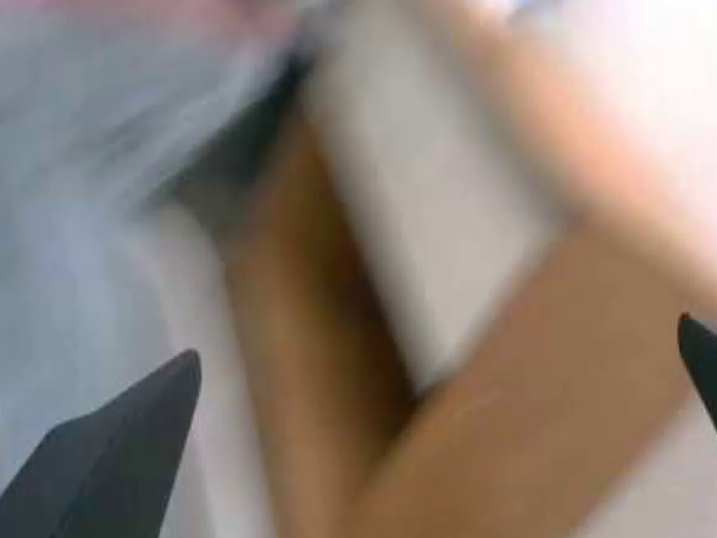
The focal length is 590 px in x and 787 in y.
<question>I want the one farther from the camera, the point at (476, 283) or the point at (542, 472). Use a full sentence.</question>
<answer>Of the pair the point at (476, 283) and the point at (542, 472), the one farther out is the point at (542, 472).</answer>
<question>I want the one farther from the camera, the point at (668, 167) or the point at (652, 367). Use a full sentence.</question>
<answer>Of the pair the point at (668, 167) and the point at (652, 367), the one farther out is the point at (668, 167).</answer>
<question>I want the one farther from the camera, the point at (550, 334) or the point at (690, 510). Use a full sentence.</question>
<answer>Of the pair the point at (550, 334) and the point at (690, 510), the one farther out is the point at (690, 510).</answer>
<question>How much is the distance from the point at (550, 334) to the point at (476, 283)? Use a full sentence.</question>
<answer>distance from the point at (550, 334) to the point at (476, 283) is roughly 82 mm</answer>
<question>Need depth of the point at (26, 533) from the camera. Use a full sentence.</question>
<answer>The distance between the lens and the point at (26, 533) is 79 mm.</answer>
